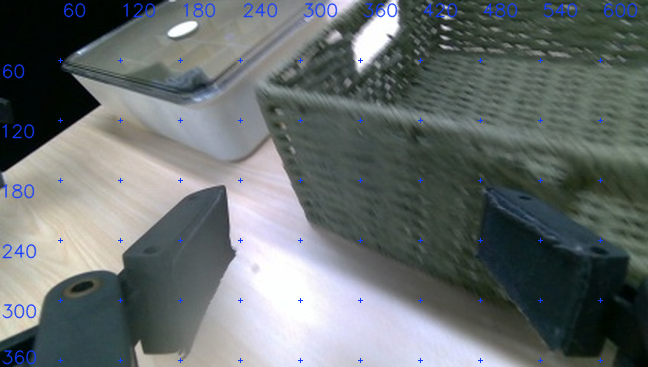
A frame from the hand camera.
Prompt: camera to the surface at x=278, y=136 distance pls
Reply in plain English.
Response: The camera is 0.191 metres from the surface at x=278, y=136.

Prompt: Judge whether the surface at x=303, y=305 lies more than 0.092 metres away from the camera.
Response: yes

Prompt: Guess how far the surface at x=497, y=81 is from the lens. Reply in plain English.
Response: Close to 0.307 metres.

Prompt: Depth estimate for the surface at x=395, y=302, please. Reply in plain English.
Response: I'd say 0.201 metres.

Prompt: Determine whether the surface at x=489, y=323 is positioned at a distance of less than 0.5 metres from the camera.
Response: yes

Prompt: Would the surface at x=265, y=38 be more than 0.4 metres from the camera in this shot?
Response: no

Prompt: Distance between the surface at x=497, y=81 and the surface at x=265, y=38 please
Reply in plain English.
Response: 0.218 metres or so.

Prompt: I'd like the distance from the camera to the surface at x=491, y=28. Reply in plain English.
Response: Close to 0.325 metres.

